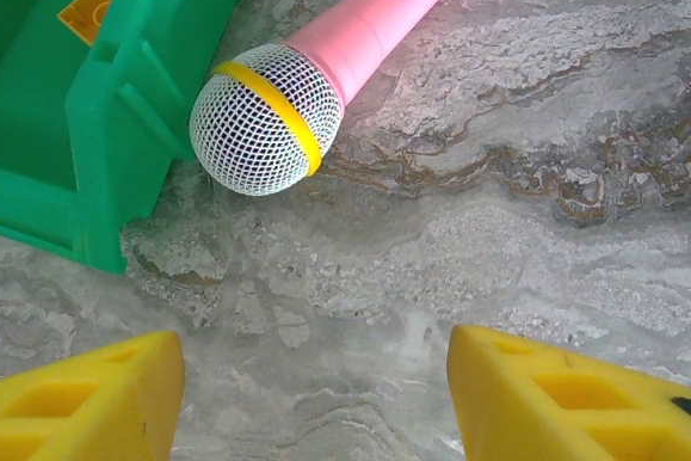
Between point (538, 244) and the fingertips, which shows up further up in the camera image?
point (538, 244)
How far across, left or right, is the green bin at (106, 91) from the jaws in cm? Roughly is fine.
6 left
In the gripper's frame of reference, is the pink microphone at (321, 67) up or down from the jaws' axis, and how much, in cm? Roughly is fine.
4 up
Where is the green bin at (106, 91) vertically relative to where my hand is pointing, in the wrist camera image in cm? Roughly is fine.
4 up
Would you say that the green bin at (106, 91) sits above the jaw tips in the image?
yes
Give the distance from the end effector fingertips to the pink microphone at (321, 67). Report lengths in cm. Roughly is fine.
10
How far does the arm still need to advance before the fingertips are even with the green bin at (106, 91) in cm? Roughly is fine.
5
